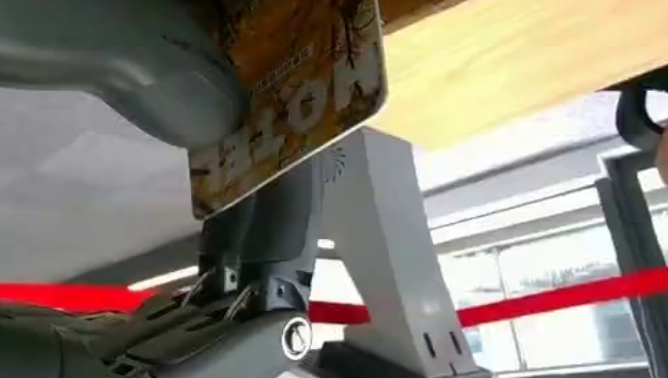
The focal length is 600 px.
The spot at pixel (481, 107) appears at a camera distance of 54 cm.
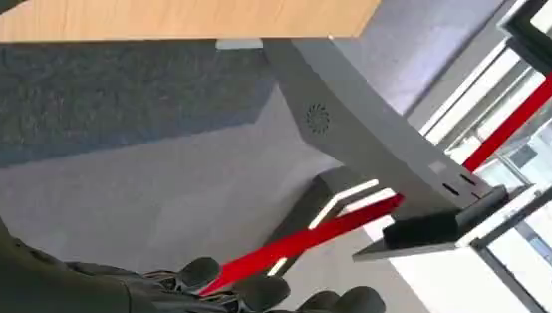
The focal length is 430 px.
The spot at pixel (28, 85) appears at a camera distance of 126 cm.
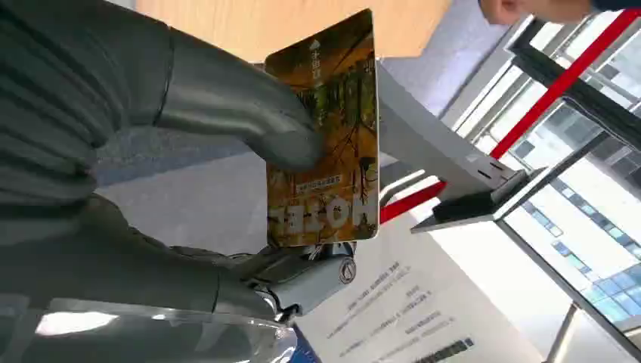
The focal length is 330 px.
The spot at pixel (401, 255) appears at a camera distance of 329 cm.
